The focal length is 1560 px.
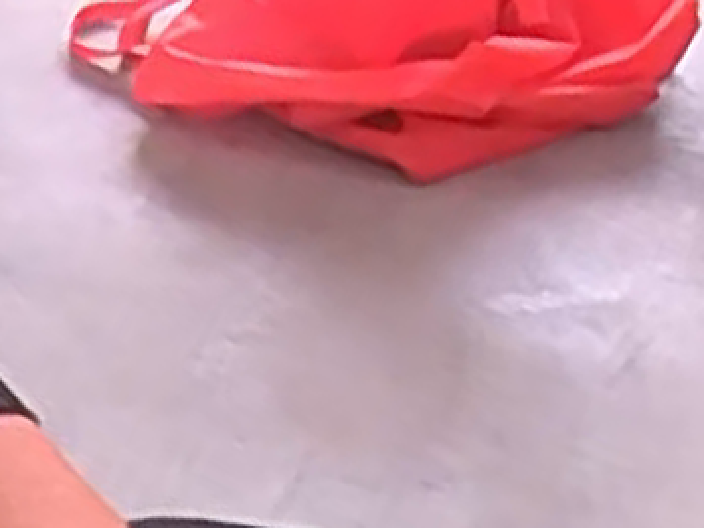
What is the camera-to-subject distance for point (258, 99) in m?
1.352

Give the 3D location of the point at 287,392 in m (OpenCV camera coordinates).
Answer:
(-0.047, 0.093, 1.150)

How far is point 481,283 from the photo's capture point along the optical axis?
4.107ft

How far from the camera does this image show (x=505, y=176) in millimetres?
1373

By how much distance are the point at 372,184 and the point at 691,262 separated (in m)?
0.278

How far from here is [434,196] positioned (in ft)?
4.408

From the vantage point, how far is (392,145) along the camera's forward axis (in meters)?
1.349

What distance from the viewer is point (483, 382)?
1154 millimetres

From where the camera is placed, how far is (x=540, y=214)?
1318 millimetres

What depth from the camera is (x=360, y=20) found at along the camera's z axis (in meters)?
1.356

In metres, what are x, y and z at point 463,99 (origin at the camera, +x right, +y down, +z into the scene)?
(0.095, -0.140, 1.316)

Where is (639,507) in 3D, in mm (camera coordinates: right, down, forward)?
(191, 160, 1056)

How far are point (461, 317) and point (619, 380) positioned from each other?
13.7 cm

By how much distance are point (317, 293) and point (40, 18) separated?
1.871 feet

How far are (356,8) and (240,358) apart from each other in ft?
1.170

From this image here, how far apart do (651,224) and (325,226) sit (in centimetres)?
27.4

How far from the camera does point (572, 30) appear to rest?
1.369m

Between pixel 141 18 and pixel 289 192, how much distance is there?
1.009ft
